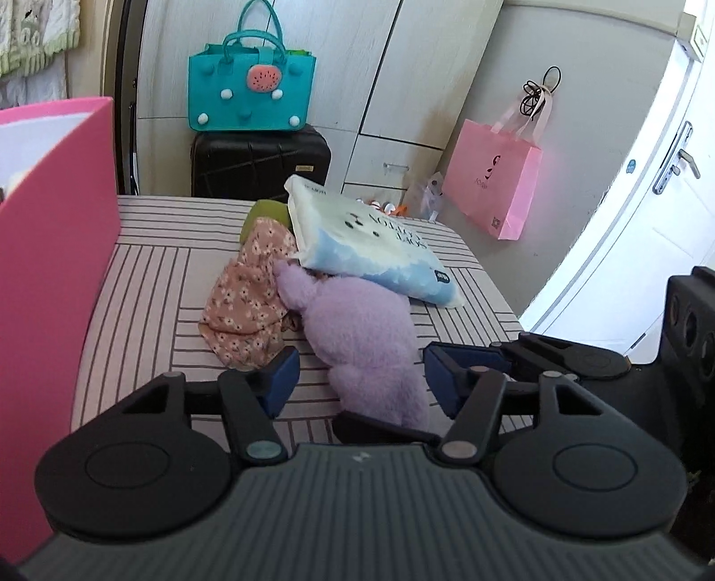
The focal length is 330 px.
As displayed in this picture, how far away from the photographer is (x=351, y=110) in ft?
3.07

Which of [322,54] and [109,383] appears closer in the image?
[109,383]

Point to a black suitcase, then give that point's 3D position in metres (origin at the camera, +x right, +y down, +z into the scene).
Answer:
[259, 161], at (-0.237, -0.273, 0.736)

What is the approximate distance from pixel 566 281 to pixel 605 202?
0.782ft

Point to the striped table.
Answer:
(148, 286)

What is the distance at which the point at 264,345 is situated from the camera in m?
0.17

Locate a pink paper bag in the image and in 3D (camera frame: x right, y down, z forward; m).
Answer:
[496, 188], at (0.355, -0.229, 0.795)

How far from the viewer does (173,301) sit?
0.19 meters

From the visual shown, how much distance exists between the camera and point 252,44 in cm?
69.6

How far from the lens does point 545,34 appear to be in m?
0.66

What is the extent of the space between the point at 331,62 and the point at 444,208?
607 mm

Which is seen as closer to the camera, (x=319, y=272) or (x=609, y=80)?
(x=319, y=272)

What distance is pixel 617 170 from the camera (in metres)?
0.53

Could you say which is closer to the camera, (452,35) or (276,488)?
(276,488)

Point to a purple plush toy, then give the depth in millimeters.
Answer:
[358,326], 176 millimeters

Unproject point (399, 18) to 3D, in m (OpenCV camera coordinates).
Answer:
(0.115, -0.750, 0.750)

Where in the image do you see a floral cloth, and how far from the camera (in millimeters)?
(250,295), 176 millimeters

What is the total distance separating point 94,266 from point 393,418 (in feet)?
0.66

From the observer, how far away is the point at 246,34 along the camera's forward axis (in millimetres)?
470

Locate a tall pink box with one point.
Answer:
(54, 250)

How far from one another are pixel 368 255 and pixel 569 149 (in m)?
0.72

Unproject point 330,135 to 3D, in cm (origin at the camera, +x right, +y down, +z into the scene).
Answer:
(-9.0, -44.2, 98.1)

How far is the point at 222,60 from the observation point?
570mm
